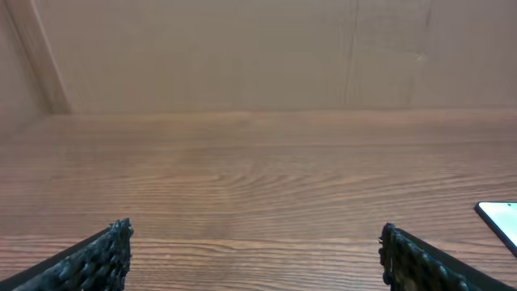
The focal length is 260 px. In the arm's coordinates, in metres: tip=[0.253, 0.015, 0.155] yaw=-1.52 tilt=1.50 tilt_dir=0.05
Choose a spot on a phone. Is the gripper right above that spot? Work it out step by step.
Phone: at (496, 211)
Spot straight below the gripper: below the image
Offset right in the image ≈ 0.281 m
Offset up in the image ≈ 0.164 m
Image right, in the arm's axes = (cos(yaw), sin(yaw)) = (cos(-1.52), sin(-1.52)) = (0.051, -0.999)
Image up, in the arm's axes = (-sin(yaw), cos(yaw)) = (0.999, 0.051)
Move = offset right * image right + offset up * image up = 0.281 * (0.051, -0.999) + 0.164 * (0.999, 0.051) = (0.178, -0.272) m
Goal = tip + move = (0.253, 0.015) + (0.178, -0.272) = (0.431, -0.257) m
Length of the move = sqrt(0.178^2 + (-0.272)^2) = 0.325 m
Lined up (within 0.02 m)? 0.325 >= 0.02, so no
